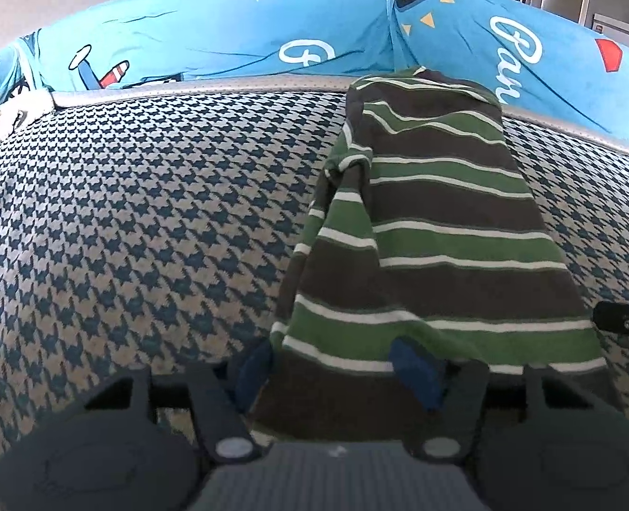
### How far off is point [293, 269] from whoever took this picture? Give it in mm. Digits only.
205

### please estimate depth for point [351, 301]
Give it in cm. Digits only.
18.5

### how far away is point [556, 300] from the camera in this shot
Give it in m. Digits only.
0.181

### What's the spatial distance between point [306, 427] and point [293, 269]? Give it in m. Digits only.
0.095

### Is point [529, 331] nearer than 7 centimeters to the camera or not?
No.

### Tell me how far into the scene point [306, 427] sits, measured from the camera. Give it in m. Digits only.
0.135

